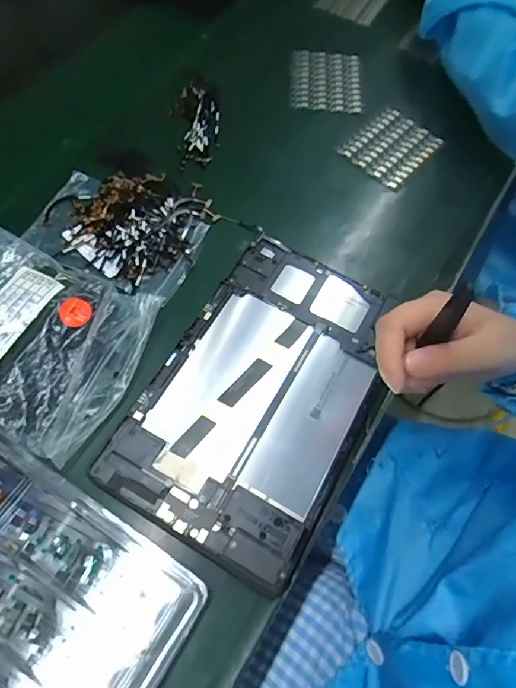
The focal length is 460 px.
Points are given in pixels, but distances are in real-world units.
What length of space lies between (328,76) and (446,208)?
0.22m

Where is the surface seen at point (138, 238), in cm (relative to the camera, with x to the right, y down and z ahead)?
(-10.9, -9.6, 41.8)

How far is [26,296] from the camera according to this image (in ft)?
1.19

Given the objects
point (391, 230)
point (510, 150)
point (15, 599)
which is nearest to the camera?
point (15, 599)

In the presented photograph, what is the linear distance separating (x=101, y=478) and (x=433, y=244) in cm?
36.4

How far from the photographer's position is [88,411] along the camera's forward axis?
1.153 ft

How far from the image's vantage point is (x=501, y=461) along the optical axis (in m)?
0.45

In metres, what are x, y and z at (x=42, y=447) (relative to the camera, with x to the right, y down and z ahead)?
(-0.156, 0.075, 0.332)

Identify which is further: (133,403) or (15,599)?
(133,403)

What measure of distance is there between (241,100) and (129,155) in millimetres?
154

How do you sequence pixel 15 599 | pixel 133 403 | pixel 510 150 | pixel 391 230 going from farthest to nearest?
pixel 510 150 > pixel 391 230 > pixel 133 403 > pixel 15 599

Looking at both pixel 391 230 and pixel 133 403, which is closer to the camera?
pixel 133 403

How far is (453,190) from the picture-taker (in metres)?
0.48

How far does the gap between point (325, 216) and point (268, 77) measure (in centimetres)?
21.0

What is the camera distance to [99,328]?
1.142 feet

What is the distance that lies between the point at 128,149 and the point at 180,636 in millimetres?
426

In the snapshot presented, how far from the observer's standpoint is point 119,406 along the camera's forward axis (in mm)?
345

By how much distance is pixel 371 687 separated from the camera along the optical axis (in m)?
0.39

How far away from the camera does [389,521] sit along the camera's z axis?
453 millimetres

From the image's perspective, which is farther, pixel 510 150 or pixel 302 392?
pixel 510 150

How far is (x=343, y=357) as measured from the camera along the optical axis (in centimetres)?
36.4

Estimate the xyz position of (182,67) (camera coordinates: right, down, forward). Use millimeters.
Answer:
(-88, -323, 536)
